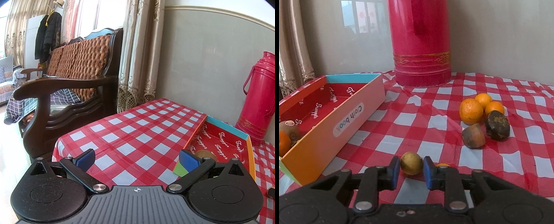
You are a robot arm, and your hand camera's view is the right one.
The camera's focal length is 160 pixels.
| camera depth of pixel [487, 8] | 343 mm |
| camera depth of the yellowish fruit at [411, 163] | 133 mm |
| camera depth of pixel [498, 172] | 152 mm |
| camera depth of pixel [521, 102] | 274 mm |
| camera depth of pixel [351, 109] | 218 mm |
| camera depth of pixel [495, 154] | 176 mm |
